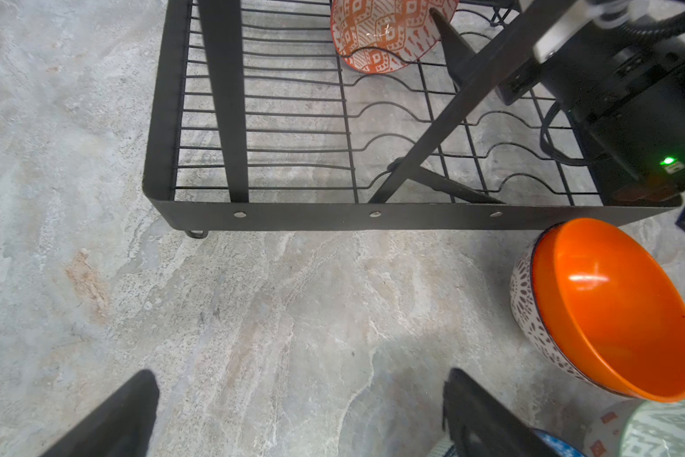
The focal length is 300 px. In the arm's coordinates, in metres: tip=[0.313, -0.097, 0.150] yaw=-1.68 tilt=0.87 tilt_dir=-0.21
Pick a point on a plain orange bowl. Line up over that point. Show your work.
Plain orange bowl: pixel (613, 313)
Going straight down, the gripper lands at: (276, 365)
Error right in the picture ≈ 0.264 m
Error up in the picture ≈ 0.032 m
Picture right, in the arm's axes = (cos(yaw), sin(yaw)) = (cos(-1.68), sin(-1.68)) = (-0.109, -0.994)
Picture up, in the arm's axes = (-sin(yaw), cos(yaw)) = (0.994, -0.109)
Move = error right × picture right + error up × picture up = 0.264 × (-0.109, -0.994) + 0.032 × (0.994, -0.109) = (0.003, -0.266) m
New position = tip + move = (0.313, -0.097) + (0.003, -0.266) = (0.316, -0.363) m
Length of the move = √(0.003² + (-0.266)²) = 0.266 m
Lined up before the move (within 0.02 m)? 0.266 ≥ 0.02, so no
